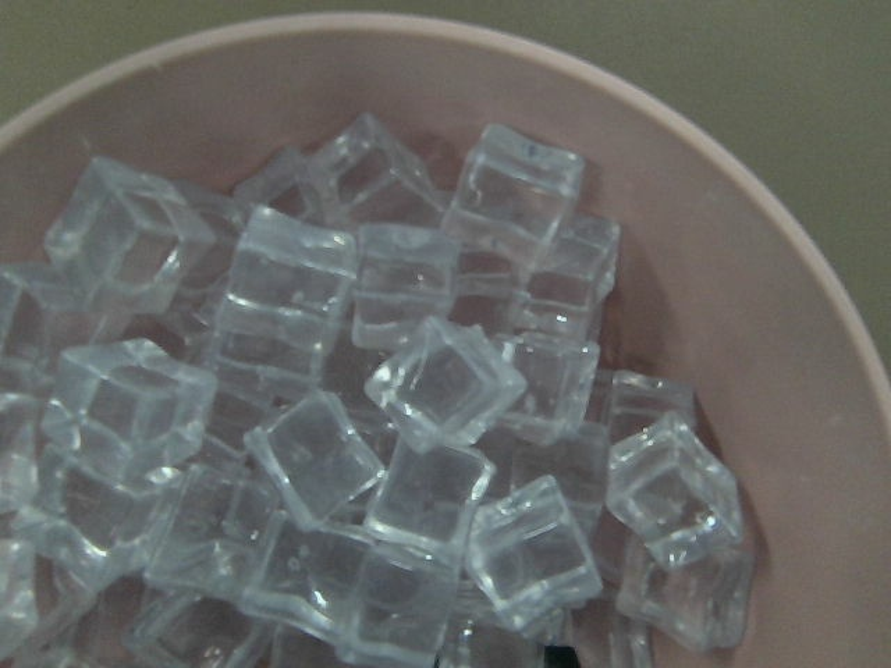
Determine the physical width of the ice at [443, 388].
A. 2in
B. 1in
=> B.
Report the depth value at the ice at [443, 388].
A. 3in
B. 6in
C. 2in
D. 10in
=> B.
